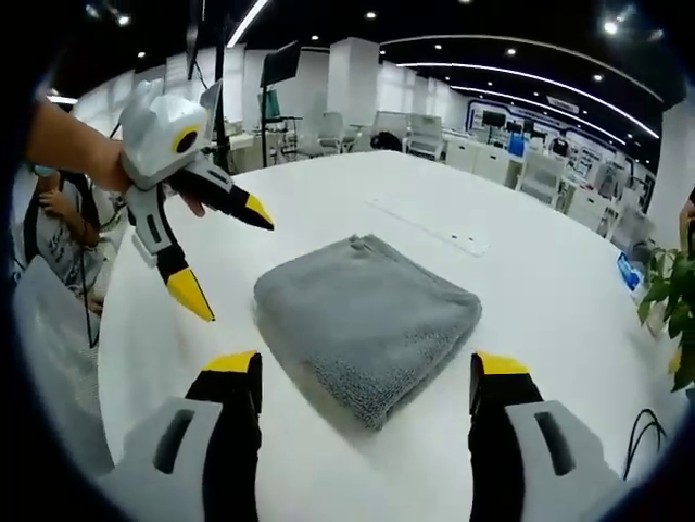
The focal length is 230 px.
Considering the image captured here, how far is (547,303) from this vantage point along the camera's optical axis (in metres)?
0.248

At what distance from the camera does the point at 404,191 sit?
56.4 centimetres

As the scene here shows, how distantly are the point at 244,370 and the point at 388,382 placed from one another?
0.093 meters

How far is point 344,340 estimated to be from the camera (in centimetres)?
16.6

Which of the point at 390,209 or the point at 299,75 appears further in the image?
the point at 299,75

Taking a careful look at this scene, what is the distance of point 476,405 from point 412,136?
3116 millimetres

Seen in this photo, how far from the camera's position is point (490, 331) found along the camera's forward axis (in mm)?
219

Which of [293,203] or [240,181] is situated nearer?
[293,203]

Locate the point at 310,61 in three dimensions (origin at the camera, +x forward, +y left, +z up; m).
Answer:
(3.635, 1.082, 4.283)

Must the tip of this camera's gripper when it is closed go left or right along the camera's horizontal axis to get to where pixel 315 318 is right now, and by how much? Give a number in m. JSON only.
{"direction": "left", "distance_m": 0.048}

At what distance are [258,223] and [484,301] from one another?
29.0 centimetres

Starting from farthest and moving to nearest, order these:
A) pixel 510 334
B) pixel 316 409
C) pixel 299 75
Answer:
pixel 299 75, pixel 510 334, pixel 316 409

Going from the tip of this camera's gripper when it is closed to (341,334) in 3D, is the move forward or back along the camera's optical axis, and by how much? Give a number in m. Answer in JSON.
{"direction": "forward", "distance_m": 0.043}

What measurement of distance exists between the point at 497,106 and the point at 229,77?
6.814 meters

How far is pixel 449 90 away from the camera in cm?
518.8

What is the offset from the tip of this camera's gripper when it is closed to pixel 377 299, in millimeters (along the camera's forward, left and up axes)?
(80, -5, 16)

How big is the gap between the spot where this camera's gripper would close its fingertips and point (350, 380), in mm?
34

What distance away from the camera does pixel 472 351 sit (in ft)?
0.654

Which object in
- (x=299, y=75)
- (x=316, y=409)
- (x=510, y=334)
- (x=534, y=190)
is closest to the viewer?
(x=316, y=409)

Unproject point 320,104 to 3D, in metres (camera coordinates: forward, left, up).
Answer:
(4.299, 0.854, 3.370)

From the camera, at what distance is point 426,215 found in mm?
453

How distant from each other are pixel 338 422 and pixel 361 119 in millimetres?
4938

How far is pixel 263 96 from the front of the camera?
145.6 centimetres

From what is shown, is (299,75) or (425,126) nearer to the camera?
(425,126)

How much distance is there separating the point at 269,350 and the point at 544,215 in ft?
2.563

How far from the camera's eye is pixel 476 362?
0.303 ft

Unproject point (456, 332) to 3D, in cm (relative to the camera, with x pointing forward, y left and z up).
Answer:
(17.4, -8.2, -6.4)
